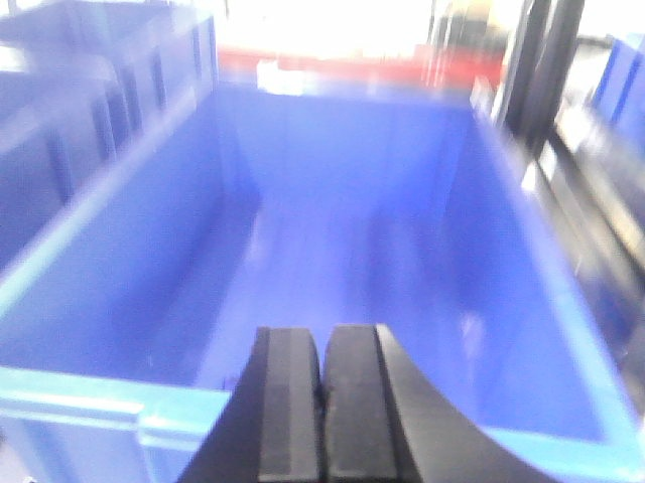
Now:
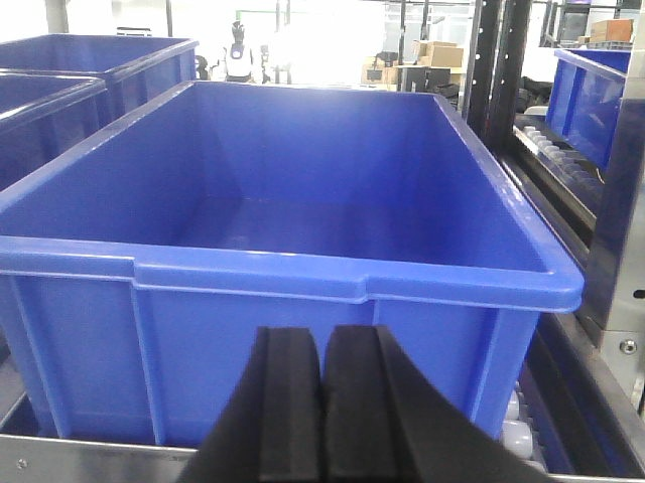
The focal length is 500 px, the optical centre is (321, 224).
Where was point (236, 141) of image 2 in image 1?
[257, 145]
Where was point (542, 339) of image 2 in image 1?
hidden
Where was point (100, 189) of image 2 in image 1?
[110, 242]
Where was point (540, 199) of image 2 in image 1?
[581, 208]
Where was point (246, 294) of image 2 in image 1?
hidden
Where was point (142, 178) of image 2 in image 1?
[157, 210]
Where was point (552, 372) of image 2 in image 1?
hidden
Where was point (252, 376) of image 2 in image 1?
on the gripper
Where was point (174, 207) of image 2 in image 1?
[192, 225]
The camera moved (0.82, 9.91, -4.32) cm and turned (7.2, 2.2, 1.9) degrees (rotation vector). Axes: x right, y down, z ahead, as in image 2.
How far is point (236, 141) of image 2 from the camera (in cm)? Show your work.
Match in image 1: (257, 145)
Lens distortion: small
With the camera's turn undone = (257, 145) rotated by (-7.2, -2.2, -1.9) degrees = (237, 211)
Shift in y = 211 - 141 = 70 px
Pixels from centre = 211 - 224 = -13 px
Depth = (focal length * move down - pixels from centre * move ahead) / shift = (500 * 9.91 - (-13) * (-4.32)) / 70 = (4955 - 56.16) / 70 = 4898.84 / 70 = 70.0 cm
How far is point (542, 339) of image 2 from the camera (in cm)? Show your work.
Match in image 1: hidden, so can't triangulate
Depth by eye ≈ 49.5 cm
